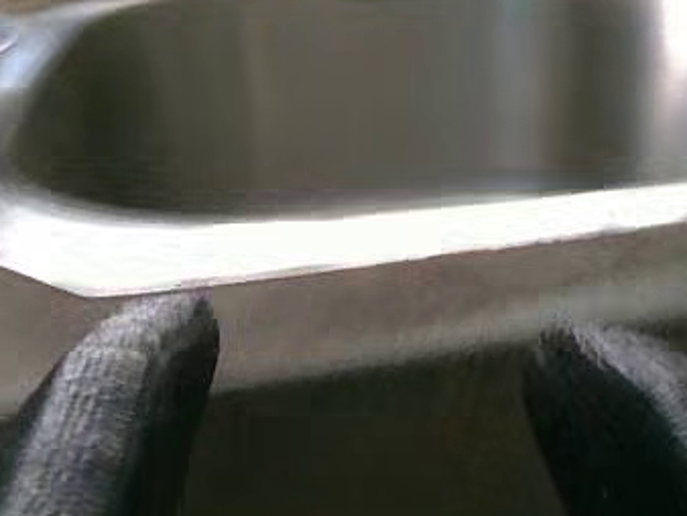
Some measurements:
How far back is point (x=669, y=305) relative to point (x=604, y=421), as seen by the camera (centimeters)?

roughly 6.2 centimeters

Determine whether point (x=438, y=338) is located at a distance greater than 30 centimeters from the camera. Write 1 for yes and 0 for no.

0

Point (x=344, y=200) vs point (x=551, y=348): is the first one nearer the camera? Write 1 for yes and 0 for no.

0

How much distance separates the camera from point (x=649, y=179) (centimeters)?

roughly 60.6 centimeters

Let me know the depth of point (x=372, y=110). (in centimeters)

roughly 62.7 centimeters

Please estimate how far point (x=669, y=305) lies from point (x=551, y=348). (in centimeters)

roughly 5.6 centimeters

